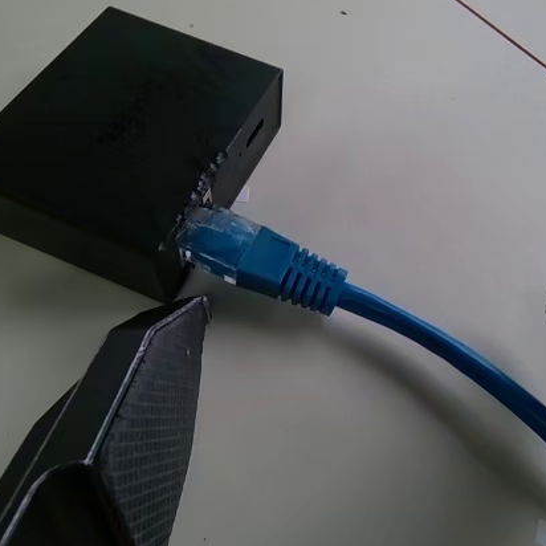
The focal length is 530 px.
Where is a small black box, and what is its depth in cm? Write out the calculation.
Position in the image: (149, 121)
Endpoints: (29, 83), (227, 206)
Apparent size = sqrt((227 - 29)^2 + (206 - 83)^2) = 233 px
Physical size: about 4.7 cm
Depth = focal length * physical size / apparent size = 530 * 4.7 / 233 = 10.7 cm
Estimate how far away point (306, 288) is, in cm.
10.0
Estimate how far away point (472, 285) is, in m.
0.113
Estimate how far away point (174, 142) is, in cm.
10.2
